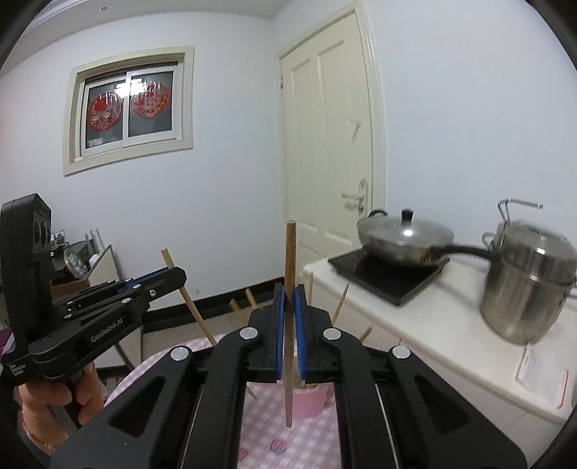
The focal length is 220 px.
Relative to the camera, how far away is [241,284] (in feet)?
6.03

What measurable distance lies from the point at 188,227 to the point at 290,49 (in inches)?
60.67

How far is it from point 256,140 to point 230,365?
5.667 feet

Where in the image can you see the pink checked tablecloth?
[259,426]

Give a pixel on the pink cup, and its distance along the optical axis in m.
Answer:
(305,400), 0.266 m

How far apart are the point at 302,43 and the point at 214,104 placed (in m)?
0.79

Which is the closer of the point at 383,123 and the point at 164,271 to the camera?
the point at 164,271

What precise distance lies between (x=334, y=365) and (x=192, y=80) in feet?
5.89

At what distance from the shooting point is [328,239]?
1.39m

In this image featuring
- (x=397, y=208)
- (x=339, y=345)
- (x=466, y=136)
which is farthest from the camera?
(x=397, y=208)

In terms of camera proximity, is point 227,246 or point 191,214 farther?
point 227,246

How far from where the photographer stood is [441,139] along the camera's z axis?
628 mm

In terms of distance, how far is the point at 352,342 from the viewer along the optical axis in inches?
2.90

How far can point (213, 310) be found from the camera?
1708 mm

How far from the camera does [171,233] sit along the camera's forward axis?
1.46 meters

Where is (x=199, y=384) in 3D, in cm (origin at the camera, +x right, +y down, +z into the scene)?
(-3.1, 5.2, 6.1)

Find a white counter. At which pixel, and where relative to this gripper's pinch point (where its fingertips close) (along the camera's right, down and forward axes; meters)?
(450, 346), offset (0.333, 0.191, 0.192)

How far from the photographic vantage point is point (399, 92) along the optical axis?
2.349ft

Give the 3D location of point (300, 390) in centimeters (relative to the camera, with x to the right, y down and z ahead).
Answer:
(1.9, 22.0, 26.0)

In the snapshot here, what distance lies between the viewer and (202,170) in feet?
4.81
